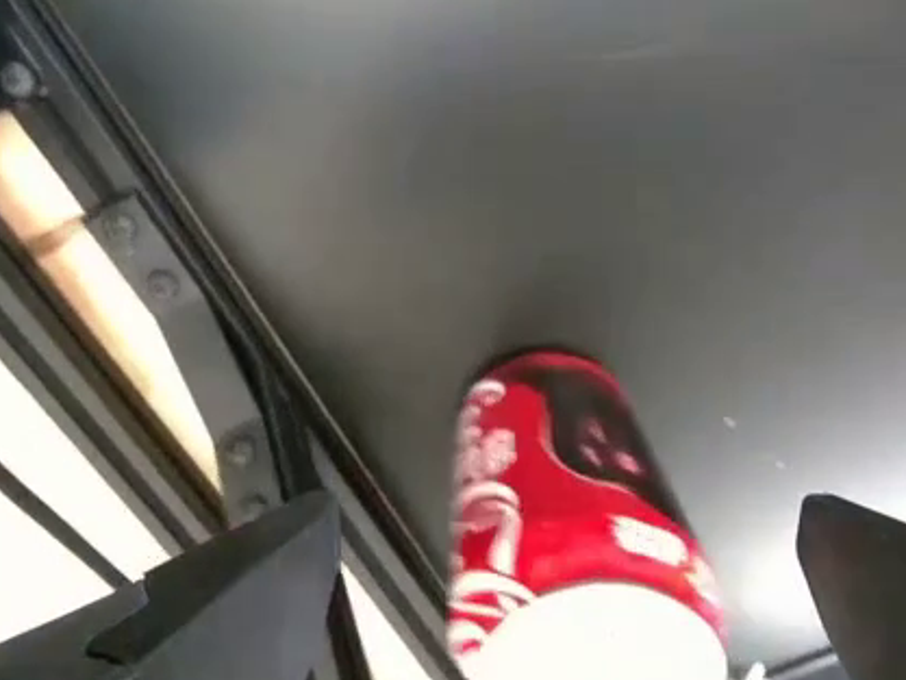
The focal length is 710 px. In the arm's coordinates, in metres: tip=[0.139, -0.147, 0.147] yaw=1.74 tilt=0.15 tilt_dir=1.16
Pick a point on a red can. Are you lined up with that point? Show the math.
Red can: pixel (574, 552)
Spot straight below the gripper: (479, 271)
Gap right in the image ≈ 0.011 m
Gap up in the image ≈ -0.036 m
Image right, in the arm's axes = (cos(yaw), sin(yaw)) = (cos(1.74), sin(1.74)) = (-0.168, 0.986)
Image up, in the arm's axes = (-sin(yaw), cos(yaw)) = (-0.986, -0.168)
Move = gap right × image right + gap up × image up = 0.011 × (-0.168, 0.986) + (-0.036) × (-0.986, -0.168) = (0.034, 0.017) m
New position = tip + move = (0.139, -0.147) + (0.034, 0.017) = (0.173, -0.130) m
Length of the move = √(0.034² + 0.017²) = 0.038 m
Lined up (within 0.02 m)? 0.038 ≥ 0.02, so no
